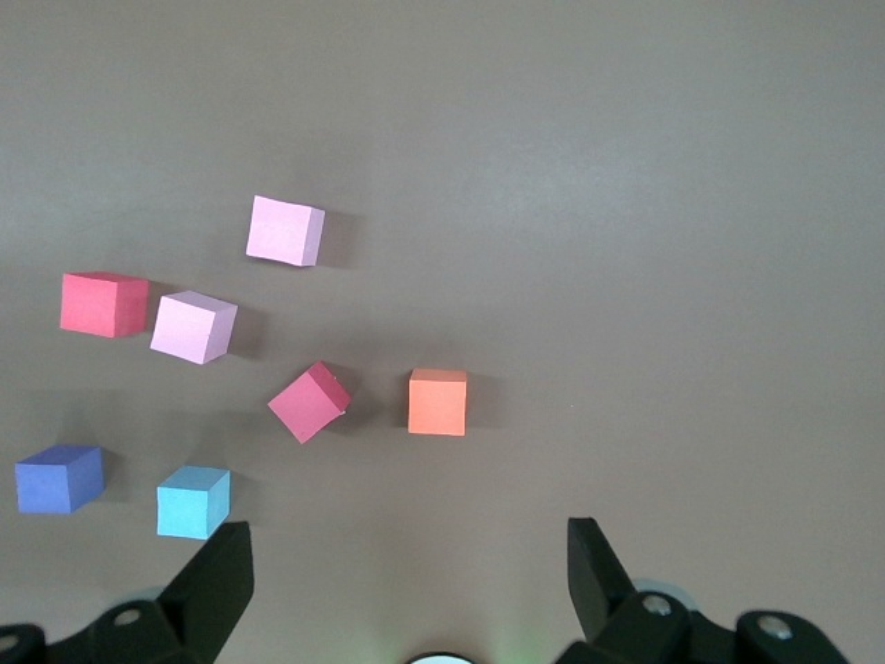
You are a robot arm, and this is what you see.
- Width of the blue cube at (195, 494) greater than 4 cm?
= Yes
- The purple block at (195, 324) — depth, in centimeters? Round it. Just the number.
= 57
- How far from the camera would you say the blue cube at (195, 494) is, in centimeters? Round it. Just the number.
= 60
